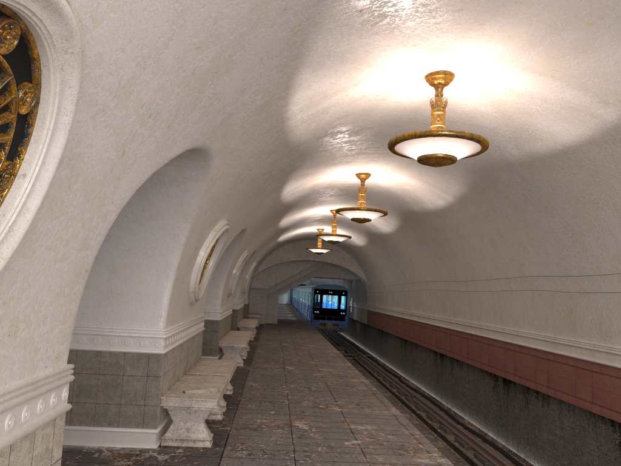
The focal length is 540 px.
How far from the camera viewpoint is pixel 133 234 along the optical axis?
565 cm

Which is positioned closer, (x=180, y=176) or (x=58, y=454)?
(x=58, y=454)

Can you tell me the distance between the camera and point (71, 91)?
6.40ft

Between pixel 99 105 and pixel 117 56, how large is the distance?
249 mm

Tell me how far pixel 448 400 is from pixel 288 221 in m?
6.44

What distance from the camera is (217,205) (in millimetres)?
6381

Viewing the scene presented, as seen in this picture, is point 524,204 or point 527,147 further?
point 524,204

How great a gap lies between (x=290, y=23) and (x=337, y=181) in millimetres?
7411

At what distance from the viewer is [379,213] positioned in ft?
32.9

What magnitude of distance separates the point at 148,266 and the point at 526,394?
7.12 m

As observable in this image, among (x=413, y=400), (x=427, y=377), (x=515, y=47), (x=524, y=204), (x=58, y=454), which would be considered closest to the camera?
(x=58, y=454)

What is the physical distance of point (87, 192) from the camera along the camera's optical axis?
9.00 ft

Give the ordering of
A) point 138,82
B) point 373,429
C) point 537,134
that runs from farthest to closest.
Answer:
point 373,429 → point 537,134 → point 138,82

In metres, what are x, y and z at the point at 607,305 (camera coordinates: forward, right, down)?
(7.06, 3.90, 0.95)

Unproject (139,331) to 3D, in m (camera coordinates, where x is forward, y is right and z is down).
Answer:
(5.73, -1.82, 1.05)

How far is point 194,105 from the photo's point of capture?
3505mm

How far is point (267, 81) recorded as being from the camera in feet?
13.9

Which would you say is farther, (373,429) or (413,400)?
(413,400)

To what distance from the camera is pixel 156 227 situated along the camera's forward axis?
5613mm

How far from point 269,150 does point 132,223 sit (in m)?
1.80

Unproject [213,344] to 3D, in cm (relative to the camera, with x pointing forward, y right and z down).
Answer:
(1163, -209, 241)

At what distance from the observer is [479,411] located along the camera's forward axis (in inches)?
453

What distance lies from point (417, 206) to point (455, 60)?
6.63 m
